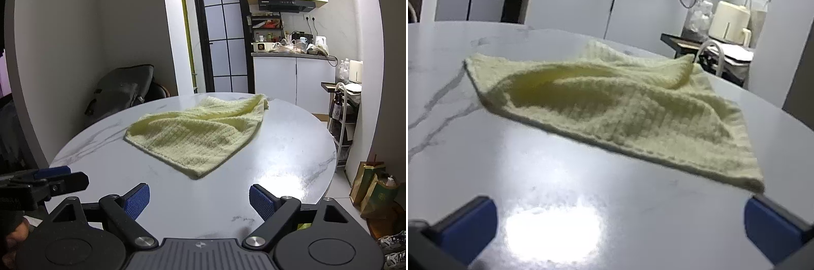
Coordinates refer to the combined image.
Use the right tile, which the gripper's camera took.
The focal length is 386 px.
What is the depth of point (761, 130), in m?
0.410
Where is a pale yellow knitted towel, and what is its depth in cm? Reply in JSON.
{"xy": [624, 106], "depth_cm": 30.8}
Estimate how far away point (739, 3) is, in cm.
276.8
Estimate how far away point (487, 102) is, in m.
0.295
